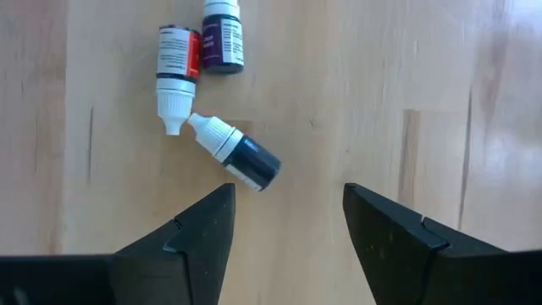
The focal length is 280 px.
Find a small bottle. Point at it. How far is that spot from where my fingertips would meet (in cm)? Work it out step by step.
Where the fingertips would meet: at (297, 199), depth ≈ 10.9 cm
Small bottle: at (247, 160), depth ≈ 12.7 cm
Ahead = object depth − fingertip depth = 12.7 − 10.9 = 1.8 cm
Right of the fingertips ≈ -2.1 cm
Down from the fingertips ≈ -1.5 cm
Straight-line distance = √(ahead² + right² + down²) = √(1.8² + (-2.1)² + (-1.5)²) = 3.1 cm
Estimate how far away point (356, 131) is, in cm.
15.5
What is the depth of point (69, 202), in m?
0.131
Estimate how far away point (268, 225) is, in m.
0.149
